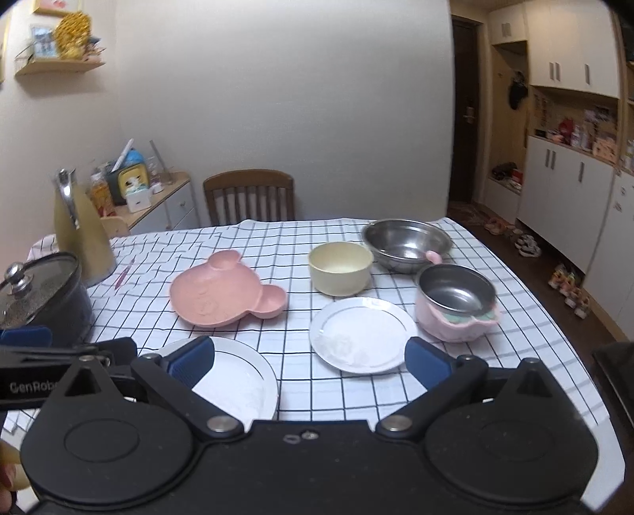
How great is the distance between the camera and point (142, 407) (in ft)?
0.18

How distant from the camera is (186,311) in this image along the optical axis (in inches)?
18.29

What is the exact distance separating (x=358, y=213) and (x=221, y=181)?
68.1 centimetres

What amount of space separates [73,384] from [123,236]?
92.0cm

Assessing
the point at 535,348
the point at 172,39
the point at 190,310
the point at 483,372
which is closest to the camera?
the point at 483,372

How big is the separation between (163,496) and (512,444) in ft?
0.22

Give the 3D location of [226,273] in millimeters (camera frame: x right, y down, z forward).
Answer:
(-165, 6, 559)

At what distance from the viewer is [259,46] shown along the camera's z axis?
39.27 inches

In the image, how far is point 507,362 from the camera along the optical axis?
0.34 meters

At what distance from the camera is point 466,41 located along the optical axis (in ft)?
6.64

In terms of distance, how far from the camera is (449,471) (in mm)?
39

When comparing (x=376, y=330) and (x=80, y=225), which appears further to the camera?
(x=80, y=225)

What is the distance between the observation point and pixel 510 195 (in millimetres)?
2282

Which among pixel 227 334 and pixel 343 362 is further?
pixel 227 334

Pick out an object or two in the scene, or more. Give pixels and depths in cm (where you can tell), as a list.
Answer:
- large steel bowl (405, 244): 62.2 cm
- small white plate (363, 335): 41.1 cm
- pink bear-shaped plate (222, 295): 51.5 cm
- steel liner (457, 303)
- cream bowl (340, 267)

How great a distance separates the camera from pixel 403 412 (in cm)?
6.1

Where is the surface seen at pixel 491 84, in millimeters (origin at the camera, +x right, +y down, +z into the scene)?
(1796, -1861, 2110)

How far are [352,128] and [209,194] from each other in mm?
732
